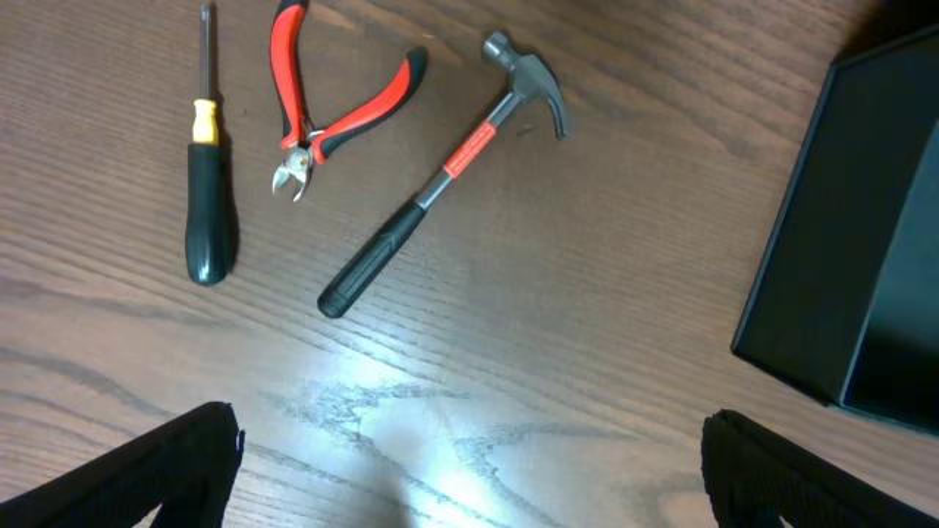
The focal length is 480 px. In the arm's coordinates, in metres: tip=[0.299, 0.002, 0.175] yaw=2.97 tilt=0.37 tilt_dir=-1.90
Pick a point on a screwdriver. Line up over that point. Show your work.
Screwdriver: at (210, 220)
Where the gripper would land: (450, 294)
Gap right in the image ≈ -0.130 m
Gap up in the image ≈ 0.041 m
Image right, in the arm's axes = (cos(yaw), sin(yaw)) = (cos(2.97), sin(2.97)) = (-0.985, 0.171)
Image up, in the arm's axes = (-sin(yaw), cos(yaw)) = (-0.171, -0.985)
Move = gap right · image right + gap up · image up = -0.130 · (-0.985, 0.171) + 0.041 · (-0.171, -0.985) = (0.121, -0.063) m
Target = tip + move = (0.299, 0.002) + (0.121, -0.063) = (0.420, -0.061) m
Length of the move = √(0.121² + (-0.063)²) = 0.136 m
Lined up to begin with (within 0.02 m)? 0.136 ≥ 0.02, so no
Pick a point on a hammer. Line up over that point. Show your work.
Hammer: at (533, 82)
Where the gripper would land: (450, 294)
Gap right in the image ≈ 0.043 m
Gap up in the image ≈ 0.119 m
Image right, in the arm's axes = (cos(yaw), sin(yaw)) = (cos(2.97), sin(2.97)) = (-0.985, 0.171)
Image up, in the arm's axes = (-sin(yaw), cos(yaw)) = (-0.171, -0.985)
Move = gap right · image right + gap up · image up = 0.043 · (-0.985, 0.171) + 0.119 · (-0.171, -0.985) = (-0.063, -0.110) m
Target = tip + move = (0.299, 0.002) + (-0.063, -0.110) = (0.236, -0.108) m
Length of the move = √((-0.063)² + (-0.110)²) = 0.127 m
Lined up to begin with (within 0.02 m)? 0.127 ≥ 0.02, so no
